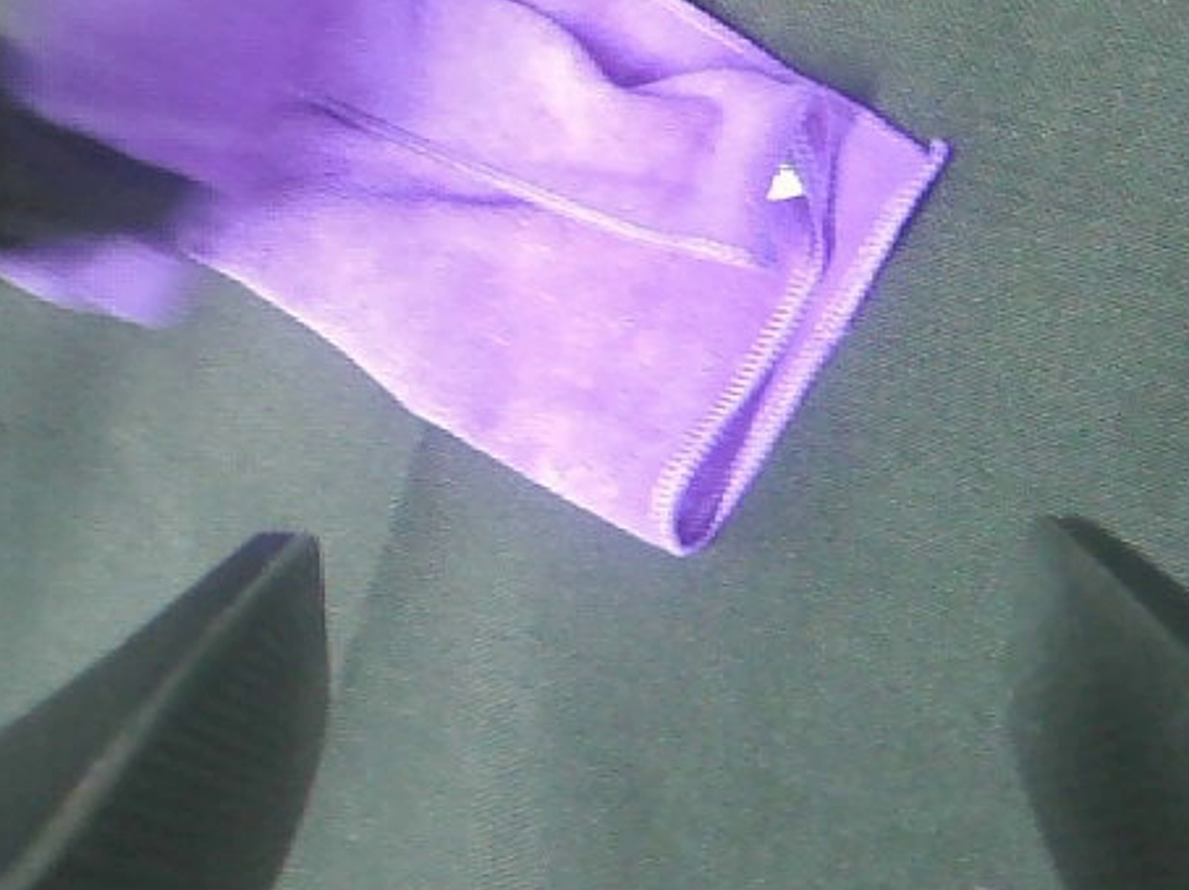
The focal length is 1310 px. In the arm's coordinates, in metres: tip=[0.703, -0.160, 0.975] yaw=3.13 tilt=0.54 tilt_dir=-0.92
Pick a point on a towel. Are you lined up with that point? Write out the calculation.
Towel: pixel (532, 223)
Where the gripper would land: (942, 453)
Offset right in the picture ≈ -0.108 m
Offset up in the picture ≈ 0.059 m
Picture right, in the arm's axes = (cos(yaw), sin(yaw)) = (cos(3.13), sin(3.13)) = (-1.000, 0.012)
Picture up, in the arm's axes = (-sin(yaw), cos(yaw)) = (-0.012, -1.000)
Move = offset right · picture right + offset up · picture up = -0.108 · (-1.000, 0.012) + 0.059 · (-0.012, -1.000) = (0.107, -0.060) m
New position = tip + move = (0.703, -0.160) + (0.107, -0.060) = (0.810, -0.220) m
Distance to move = √(0.107² + (-0.060)²) = 0.123 m
Lined up (within 0.02 m)? 0.123 ≥ 0.02, so no
